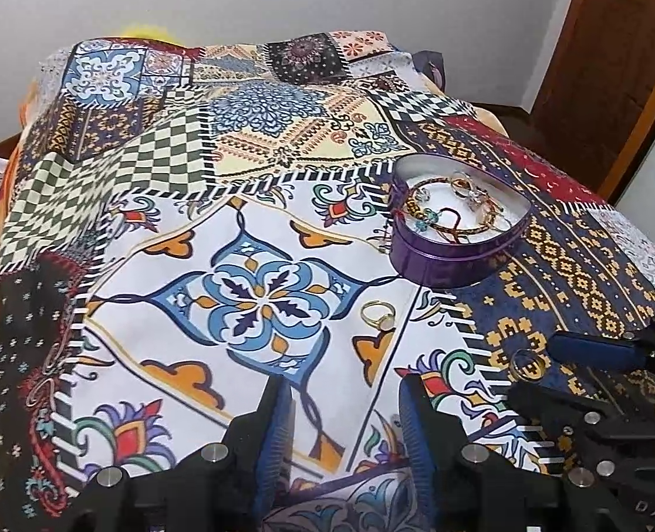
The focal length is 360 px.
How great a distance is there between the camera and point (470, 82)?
1680mm

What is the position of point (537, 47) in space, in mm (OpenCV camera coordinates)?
(1196, -1321, 1569)

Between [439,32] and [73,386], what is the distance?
1.840 metres

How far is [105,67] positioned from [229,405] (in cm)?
58.3

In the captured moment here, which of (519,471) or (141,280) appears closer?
(519,471)

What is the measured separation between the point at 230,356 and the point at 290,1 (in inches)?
56.55

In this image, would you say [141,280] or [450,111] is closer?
[141,280]

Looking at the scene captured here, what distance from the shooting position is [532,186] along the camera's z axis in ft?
0.917

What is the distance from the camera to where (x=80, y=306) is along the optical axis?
14.8 centimetres

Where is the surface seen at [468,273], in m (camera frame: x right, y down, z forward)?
(0.082, 0.004, 0.199)

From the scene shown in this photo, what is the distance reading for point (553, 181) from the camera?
29.3cm

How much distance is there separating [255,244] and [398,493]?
16.3 centimetres

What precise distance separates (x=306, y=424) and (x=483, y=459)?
0.249 feet

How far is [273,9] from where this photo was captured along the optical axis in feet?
3.672

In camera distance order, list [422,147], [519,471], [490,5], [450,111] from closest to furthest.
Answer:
[519,471], [422,147], [450,111], [490,5]

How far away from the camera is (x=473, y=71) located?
1.625 m

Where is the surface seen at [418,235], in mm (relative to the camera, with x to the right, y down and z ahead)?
(49, -17, 191)

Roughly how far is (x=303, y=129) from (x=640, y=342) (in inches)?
11.54

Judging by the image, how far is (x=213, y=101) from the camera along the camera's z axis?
332mm

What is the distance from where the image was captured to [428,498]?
63mm

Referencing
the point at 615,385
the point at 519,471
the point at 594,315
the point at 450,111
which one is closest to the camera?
the point at 519,471

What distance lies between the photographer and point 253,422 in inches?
3.75

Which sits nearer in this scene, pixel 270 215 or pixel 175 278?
pixel 175 278
